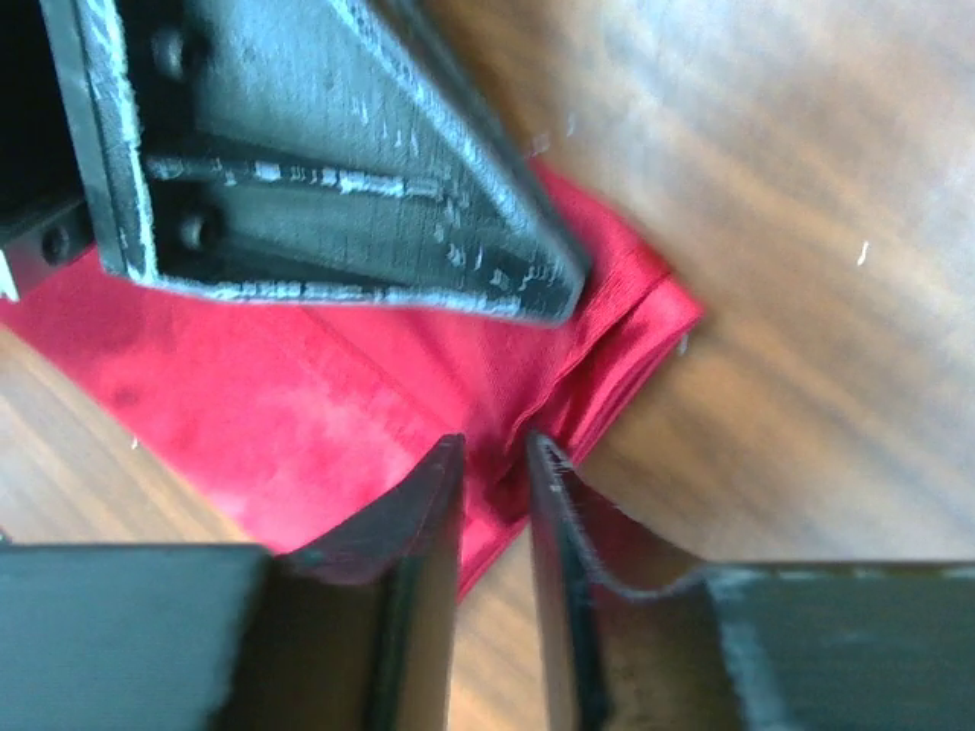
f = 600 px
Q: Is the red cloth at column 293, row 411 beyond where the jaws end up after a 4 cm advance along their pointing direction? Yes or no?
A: no
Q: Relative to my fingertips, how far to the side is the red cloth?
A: From here, 6.3 cm left.
